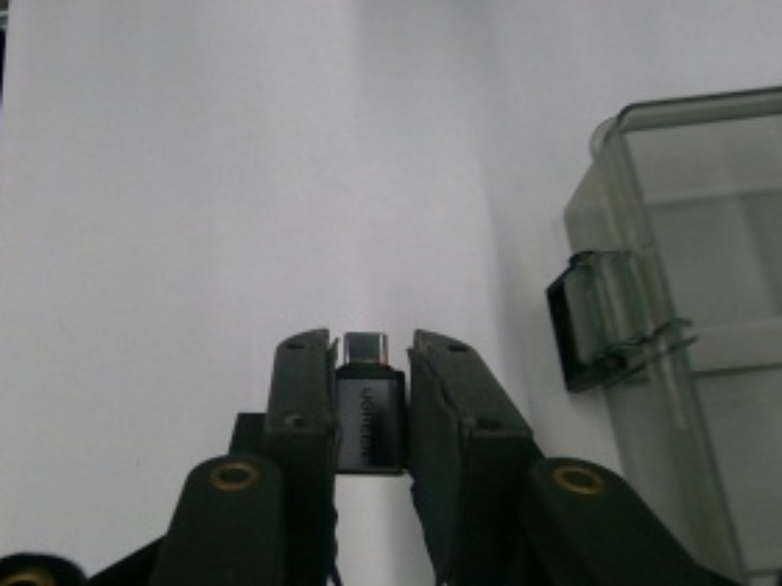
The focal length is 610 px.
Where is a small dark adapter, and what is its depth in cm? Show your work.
Location: (370, 383)
Endpoints: (371, 333), (371, 472)
Apparent size = 472 − 333 = 139 px
Physical size ≈ 2.1 cm
Distance from the camera = focal length × physical size ÷ apparent size = 610 × 2.1 ÷ 139 = 9.2 cm
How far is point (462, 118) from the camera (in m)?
0.177
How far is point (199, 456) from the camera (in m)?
0.155
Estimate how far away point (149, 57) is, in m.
0.193
